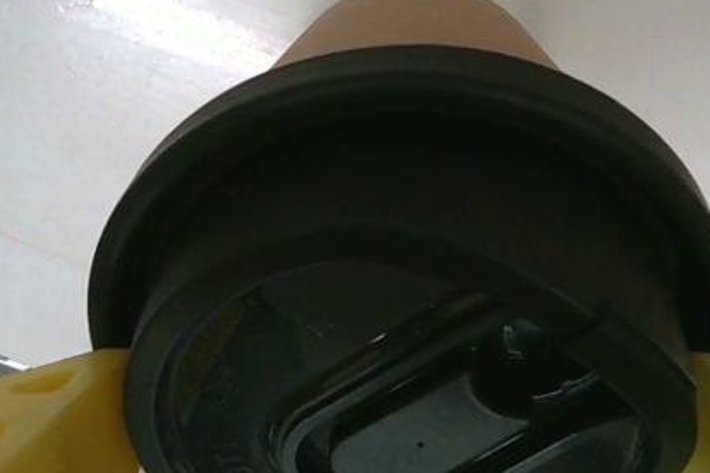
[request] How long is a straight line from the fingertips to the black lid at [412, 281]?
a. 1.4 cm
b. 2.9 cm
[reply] b.
